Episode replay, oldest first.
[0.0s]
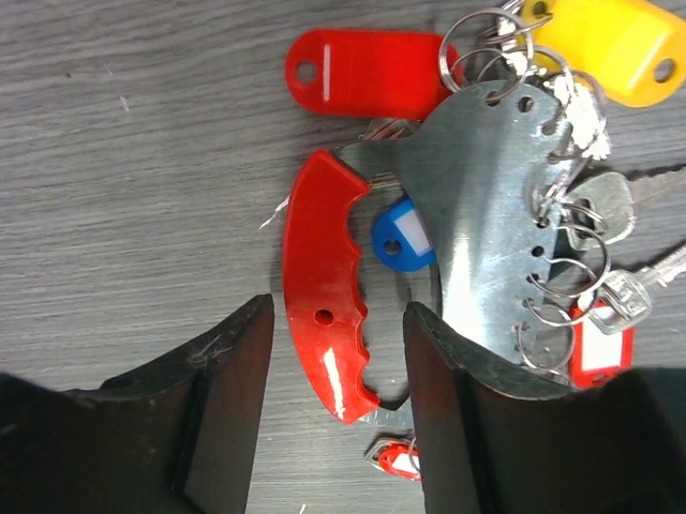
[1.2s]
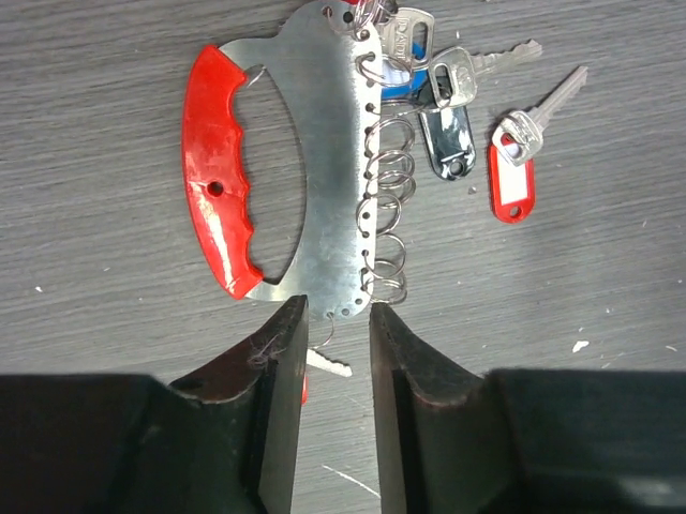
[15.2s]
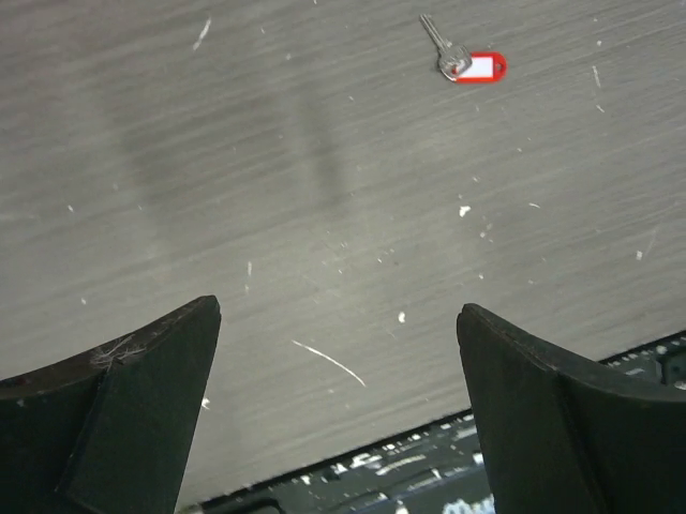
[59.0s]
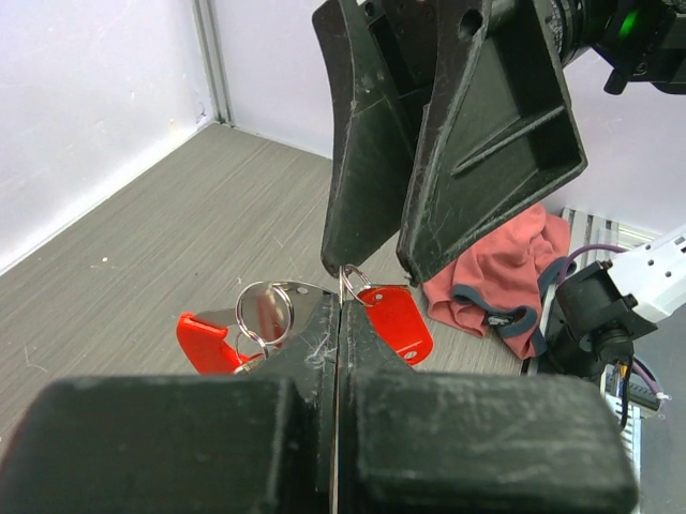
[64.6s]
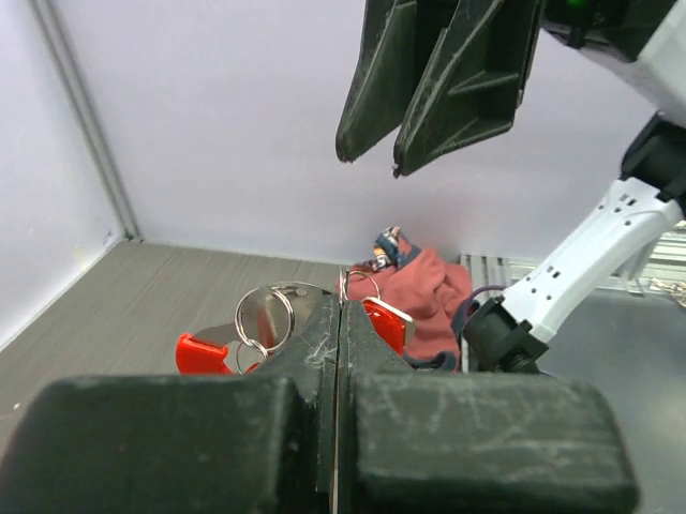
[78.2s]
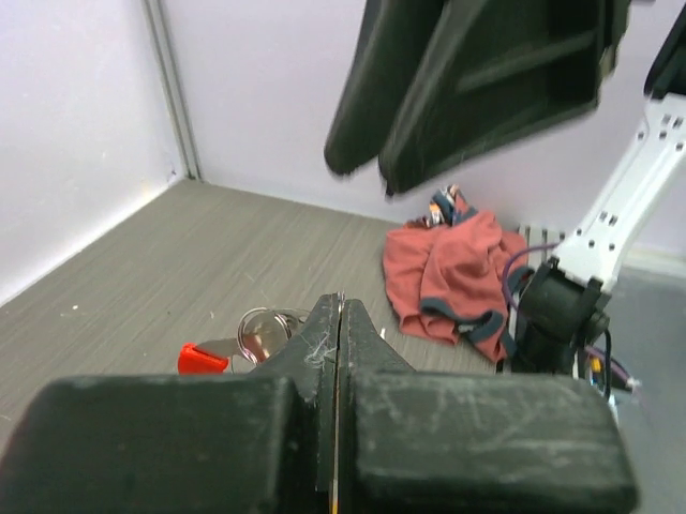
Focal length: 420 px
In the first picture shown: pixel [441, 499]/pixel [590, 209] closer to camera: pixel [441, 499]
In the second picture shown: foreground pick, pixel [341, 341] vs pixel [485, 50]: pixel [485, 50]
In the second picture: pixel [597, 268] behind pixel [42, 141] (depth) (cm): 5.6
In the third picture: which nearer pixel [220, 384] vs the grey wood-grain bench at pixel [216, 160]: grey wood-grain bench at pixel [216, 160]
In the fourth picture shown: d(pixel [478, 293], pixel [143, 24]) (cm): 68.7
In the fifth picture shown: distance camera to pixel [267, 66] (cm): 67.7
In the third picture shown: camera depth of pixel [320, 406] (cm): 38.2
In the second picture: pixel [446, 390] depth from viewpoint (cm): 7.1
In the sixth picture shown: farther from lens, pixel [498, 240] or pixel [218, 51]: pixel [218, 51]
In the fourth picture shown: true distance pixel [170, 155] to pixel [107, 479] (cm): 86.7
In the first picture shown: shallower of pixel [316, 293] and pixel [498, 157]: pixel [498, 157]
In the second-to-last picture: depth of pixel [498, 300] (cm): 50.0
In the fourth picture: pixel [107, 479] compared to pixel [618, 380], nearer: pixel [107, 479]
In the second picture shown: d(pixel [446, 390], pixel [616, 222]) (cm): 20.6
